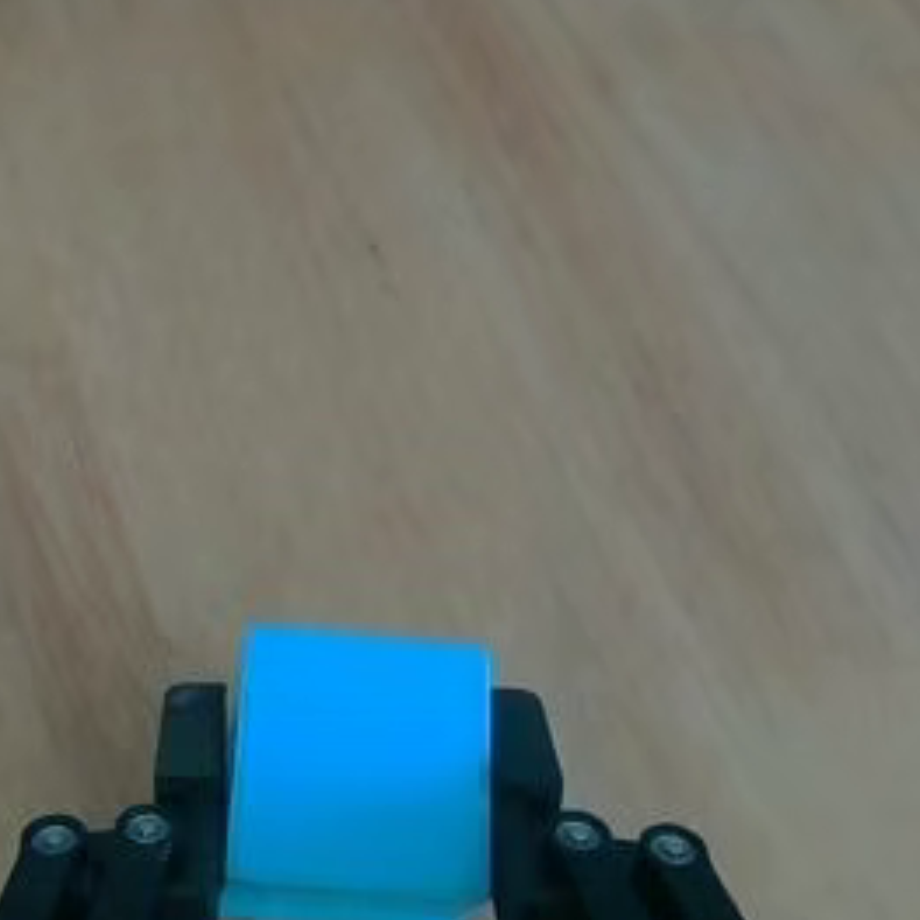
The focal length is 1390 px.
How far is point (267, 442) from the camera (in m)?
0.217
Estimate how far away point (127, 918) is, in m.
0.130
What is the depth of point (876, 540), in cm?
21.6
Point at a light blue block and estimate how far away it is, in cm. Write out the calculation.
Pixel: (362, 743)
Opposite edges: (235, 772), (487, 788)
Span in the image = √((487 − 235)² + (788 − 772)²) = 253 px
True span ≈ 2.9 cm
Distance from the camera = focal length × true span / span in the image = 1390 × 2.9 / 253 = 15.9 cm
